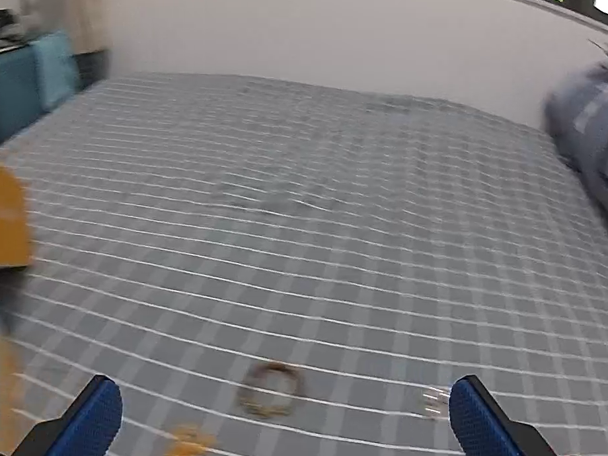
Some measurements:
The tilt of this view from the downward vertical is 59°.
